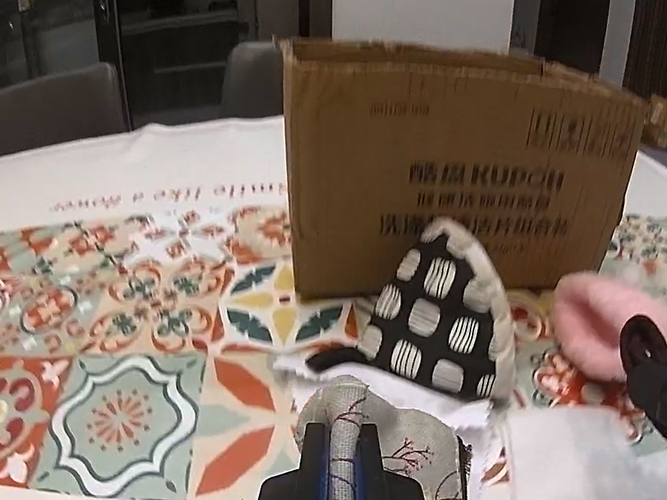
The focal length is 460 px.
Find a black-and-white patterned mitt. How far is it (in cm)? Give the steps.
Pixel: (439, 329)
Edge pixels: (381, 292), (499, 399)
Span in pixels = √((499 − 381)² + (399 − 292)²) = 159 px
True span ≈ 8.9 cm
Depth = focal length × true span / span in pixels = 460 × 8.9 / 159 = 25.7 cm
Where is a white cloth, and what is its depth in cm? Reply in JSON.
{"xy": [580, 492], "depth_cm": 19.8}
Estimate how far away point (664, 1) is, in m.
1.635
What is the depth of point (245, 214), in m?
0.406
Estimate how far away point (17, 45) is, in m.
1.176
